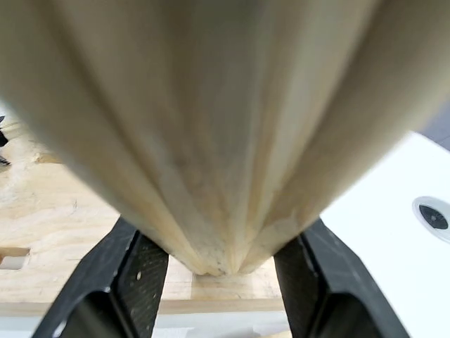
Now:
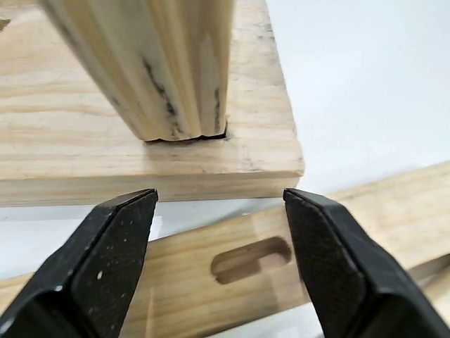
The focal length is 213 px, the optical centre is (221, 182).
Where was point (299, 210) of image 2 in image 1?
on the gripper
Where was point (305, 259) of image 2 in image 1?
on the gripper
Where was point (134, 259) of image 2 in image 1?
on the gripper
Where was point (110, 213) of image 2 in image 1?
on the gripper
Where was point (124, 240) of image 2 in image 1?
on the gripper
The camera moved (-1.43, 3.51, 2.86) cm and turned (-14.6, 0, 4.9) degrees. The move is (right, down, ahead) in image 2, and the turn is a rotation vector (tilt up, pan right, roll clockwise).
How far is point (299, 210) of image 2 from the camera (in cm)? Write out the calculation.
Match in image 1: it moves with the camera, so can't triangulate
Estimated depth ≈ 8.1 cm
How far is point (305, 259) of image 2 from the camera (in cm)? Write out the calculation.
Match in image 1: it moves with the camera, so can't triangulate
Estimated depth ≈ 7.9 cm
